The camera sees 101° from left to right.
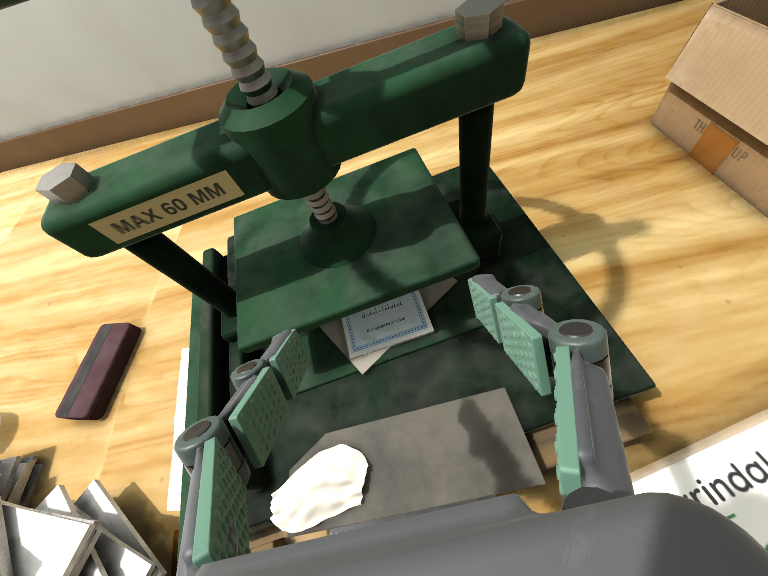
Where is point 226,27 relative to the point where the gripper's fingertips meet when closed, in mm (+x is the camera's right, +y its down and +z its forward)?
(-91, -173, 13)

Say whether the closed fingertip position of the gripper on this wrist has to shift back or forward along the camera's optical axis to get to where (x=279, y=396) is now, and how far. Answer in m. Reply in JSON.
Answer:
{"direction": "back", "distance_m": 0.024}

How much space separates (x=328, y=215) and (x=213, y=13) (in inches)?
6.50

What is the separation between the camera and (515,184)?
53.2cm

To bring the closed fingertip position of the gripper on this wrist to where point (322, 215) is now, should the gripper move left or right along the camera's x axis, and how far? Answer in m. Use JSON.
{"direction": "left", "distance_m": 0.062}

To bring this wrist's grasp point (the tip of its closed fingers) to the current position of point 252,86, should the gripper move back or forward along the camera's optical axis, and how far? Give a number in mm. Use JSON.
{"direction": "forward", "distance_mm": 40}

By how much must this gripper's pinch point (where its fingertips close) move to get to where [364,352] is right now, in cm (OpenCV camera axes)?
(-2.4, 5.2, 21.0)

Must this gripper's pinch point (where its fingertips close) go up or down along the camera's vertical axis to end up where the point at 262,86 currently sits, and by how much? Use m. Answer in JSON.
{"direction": "up", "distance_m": 0.157}

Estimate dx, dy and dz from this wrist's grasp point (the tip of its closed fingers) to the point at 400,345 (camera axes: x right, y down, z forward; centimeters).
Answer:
(1.9, 4.5, 21.2)

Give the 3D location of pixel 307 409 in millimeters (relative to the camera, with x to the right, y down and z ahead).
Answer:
(-89, 142, 371)

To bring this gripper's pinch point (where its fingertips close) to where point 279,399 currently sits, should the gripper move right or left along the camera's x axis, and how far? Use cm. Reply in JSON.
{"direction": "left", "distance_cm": 4.8}

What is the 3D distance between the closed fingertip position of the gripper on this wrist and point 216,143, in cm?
18.7

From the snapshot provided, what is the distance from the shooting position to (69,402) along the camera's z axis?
476mm

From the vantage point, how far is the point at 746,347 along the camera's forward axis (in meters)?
0.35

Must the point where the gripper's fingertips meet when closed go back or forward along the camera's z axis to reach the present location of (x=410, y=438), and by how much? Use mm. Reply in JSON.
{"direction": "forward", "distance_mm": 160}

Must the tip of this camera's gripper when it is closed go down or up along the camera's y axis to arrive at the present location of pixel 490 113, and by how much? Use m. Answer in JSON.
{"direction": "up", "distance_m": 0.172}

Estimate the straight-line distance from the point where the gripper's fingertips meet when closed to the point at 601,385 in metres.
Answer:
0.10

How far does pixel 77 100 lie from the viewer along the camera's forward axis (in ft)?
2.75
